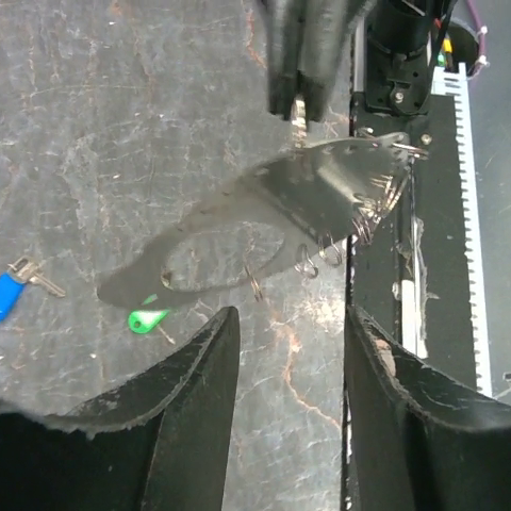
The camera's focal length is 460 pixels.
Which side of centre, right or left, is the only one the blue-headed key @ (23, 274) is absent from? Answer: right
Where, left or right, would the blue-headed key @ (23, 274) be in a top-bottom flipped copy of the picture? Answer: left
